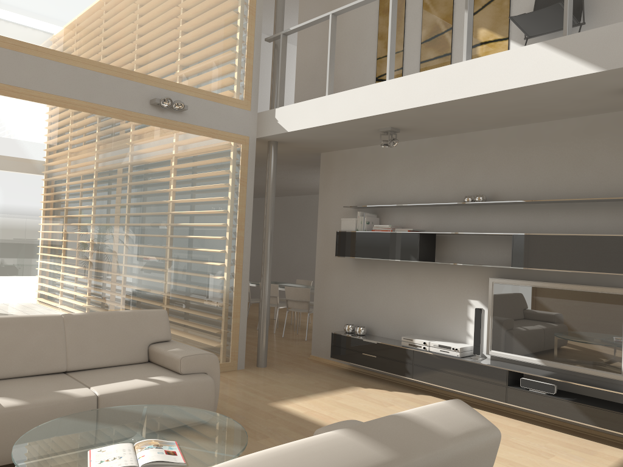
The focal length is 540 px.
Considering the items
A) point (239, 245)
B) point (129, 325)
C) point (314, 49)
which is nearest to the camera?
point (129, 325)

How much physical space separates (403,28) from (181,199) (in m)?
3.19

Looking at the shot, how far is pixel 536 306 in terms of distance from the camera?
15.8 ft

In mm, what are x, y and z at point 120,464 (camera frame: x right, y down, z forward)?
(-885, 1074, 2502)

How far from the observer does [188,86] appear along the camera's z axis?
5.73 m

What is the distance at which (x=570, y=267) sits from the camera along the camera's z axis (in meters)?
4.41

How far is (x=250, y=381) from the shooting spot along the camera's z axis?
5707 millimetres

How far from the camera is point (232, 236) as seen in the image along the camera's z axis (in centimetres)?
613

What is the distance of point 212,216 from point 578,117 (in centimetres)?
374

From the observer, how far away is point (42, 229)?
4769 millimetres

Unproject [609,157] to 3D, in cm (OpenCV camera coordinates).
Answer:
(250, -64, 451)

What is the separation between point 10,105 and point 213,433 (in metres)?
3.36

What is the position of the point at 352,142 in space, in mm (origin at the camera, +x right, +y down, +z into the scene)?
(482, -1067, 6327)

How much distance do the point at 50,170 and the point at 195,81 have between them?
5.96 ft

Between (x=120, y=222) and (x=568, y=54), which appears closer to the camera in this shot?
(x=568, y=54)

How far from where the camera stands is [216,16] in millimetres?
5956

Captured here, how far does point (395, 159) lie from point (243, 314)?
2509mm

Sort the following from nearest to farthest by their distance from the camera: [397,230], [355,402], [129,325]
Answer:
[129,325]
[355,402]
[397,230]

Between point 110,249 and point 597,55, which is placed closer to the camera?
point 597,55

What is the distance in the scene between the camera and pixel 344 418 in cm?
463

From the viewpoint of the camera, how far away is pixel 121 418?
3.24 meters

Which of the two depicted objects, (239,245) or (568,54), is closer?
(568,54)

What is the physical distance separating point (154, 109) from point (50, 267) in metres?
1.85
